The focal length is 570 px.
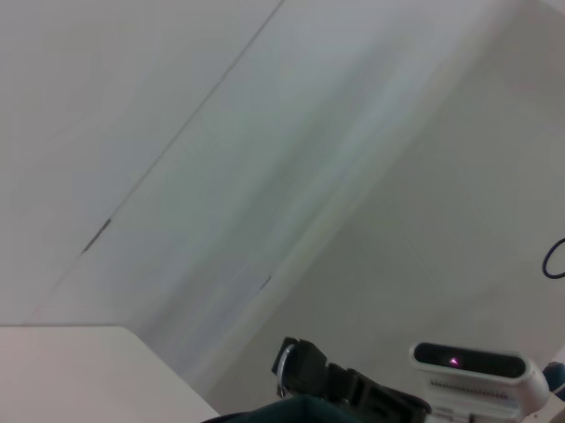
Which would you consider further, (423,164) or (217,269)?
(423,164)

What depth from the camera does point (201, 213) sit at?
769mm

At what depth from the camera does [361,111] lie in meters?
1.061

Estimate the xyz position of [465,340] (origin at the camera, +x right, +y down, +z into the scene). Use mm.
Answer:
(510, 361, 1596)

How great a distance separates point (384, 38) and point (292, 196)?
32.0cm

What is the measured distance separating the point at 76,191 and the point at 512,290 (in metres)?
1.389

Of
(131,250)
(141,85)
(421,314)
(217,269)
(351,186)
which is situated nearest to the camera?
(141,85)

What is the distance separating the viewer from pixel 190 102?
0.573 meters

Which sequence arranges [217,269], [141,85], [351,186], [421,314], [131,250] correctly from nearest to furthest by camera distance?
[141,85], [131,250], [217,269], [351,186], [421,314]

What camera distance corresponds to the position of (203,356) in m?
1.276

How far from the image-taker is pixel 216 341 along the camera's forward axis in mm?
1285

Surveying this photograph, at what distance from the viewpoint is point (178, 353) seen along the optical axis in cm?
110.3

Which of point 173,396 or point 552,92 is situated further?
point 552,92

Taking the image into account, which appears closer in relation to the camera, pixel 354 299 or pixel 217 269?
pixel 217 269

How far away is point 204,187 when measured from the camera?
72.4 centimetres

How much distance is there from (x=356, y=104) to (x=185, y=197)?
1.441ft

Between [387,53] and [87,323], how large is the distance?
0.642 metres

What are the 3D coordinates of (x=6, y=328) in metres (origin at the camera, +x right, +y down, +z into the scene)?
(-0.274, 0.117, 0.563)

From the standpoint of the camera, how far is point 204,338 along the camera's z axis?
46.86 inches

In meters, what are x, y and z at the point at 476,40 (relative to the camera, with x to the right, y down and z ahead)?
(0.497, -0.440, 1.484)

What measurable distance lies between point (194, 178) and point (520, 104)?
1.302 meters

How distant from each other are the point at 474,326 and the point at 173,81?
1.323 meters

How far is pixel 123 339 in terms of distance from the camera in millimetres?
759
